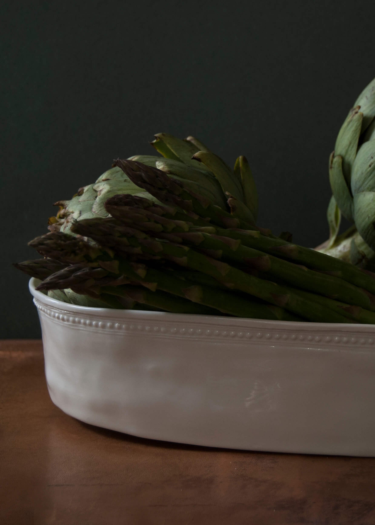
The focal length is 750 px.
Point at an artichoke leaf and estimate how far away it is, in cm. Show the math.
Pixel: (349, 141)
Endpoints: (348, 185), (355, 106)
Size in the image = √((355 - 348)² + (185 - 106)²) = 79 px
Physical size ≈ 4.9 cm
Depth = focal length × physical size / size in the image = 750 × 4.9 / 79 = 46.5 cm
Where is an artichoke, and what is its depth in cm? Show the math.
Pixel: (176, 166)
Endpoints: (48, 226), (247, 161)
Size in the image = √((247 - 48)² + (226 - 161)²) = 209 px
Physical size ≈ 11.7 cm
Depth = focal length × physical size / size in the image = 750 × 11.7 / 209 = 42.0 cm
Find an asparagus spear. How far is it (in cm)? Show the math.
Pixel: (208, 267)
Endpoints: (80, 221), (347, 322)
Size in the image = √((347 - 80)² + (322 - 221)²) = 285 px
Physical size ≈ 13.7 cm
Depth = focal length × physical size / size in the image = 750 × 13.7 / 285 = 36.1 cm
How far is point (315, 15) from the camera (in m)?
0.582
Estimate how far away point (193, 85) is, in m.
0.597
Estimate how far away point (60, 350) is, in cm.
39.0
